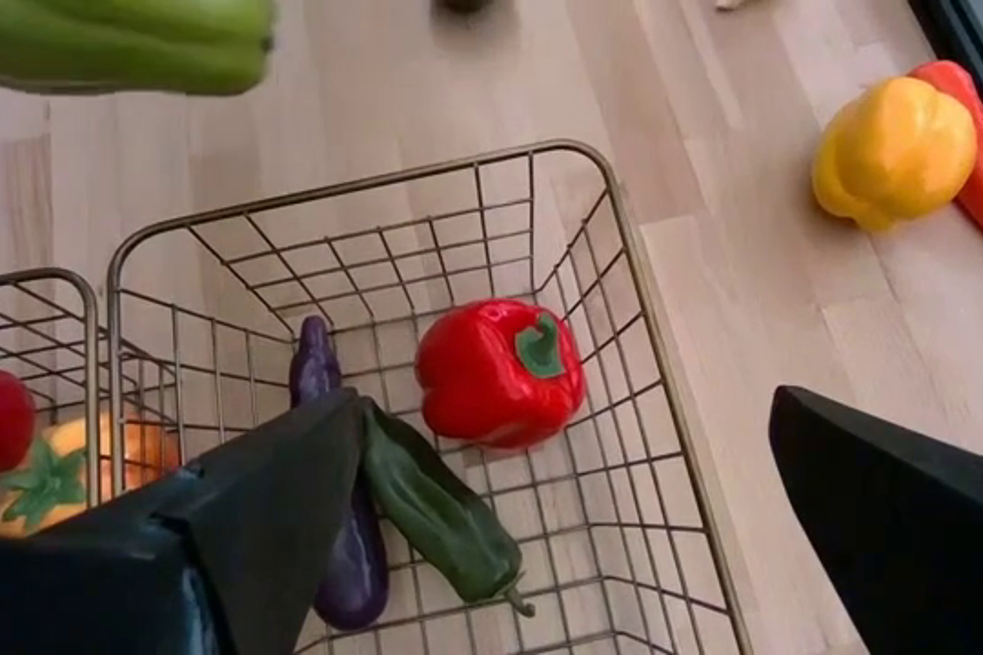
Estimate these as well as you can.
Q: Would you say the red pepper seen at (499, 370) is wider than 0.1 meters?
1) Yes 2) No
A: 2) No
Q: Could you tell me the width of the yellow pepper seen at (896, 153)?
1) 0.168 meters 2) 0.077 meters
A: 2) 0.077 meters
Q: depth check: the yellow pepper seen at (896, 153) vs the red pepper seen at (499, 370), which is farther
1) the yellow pepper 2) the red pepper
A: 1) the yellow pepper
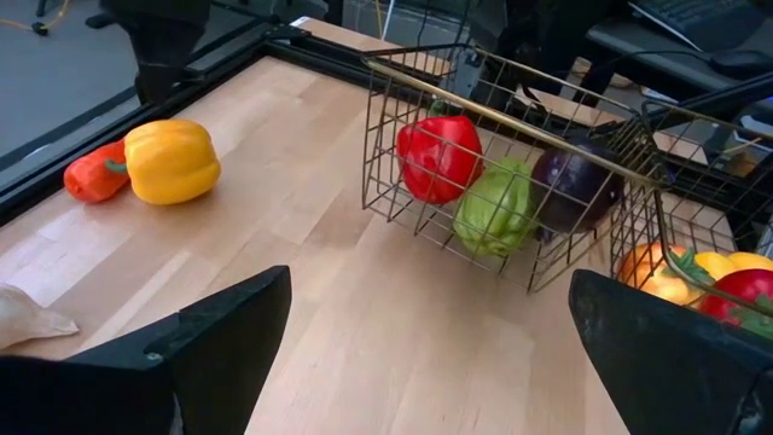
Q: Would you say the red bell pepper seen at (441, 163) is wider than 0.04 meters?
1) No 2) Yes
A: 2) Yes
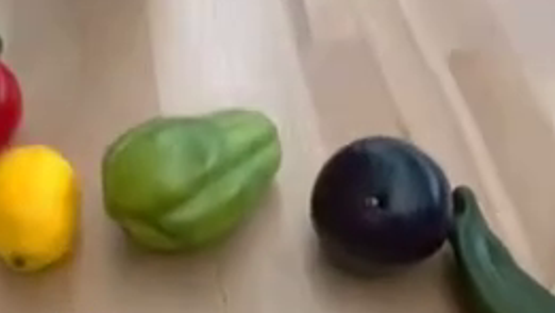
Q: Would you say the dark fruit seen at (381, 188) is wider than 0.05 meters?
1) Yes 2) No
A: 1) Yes
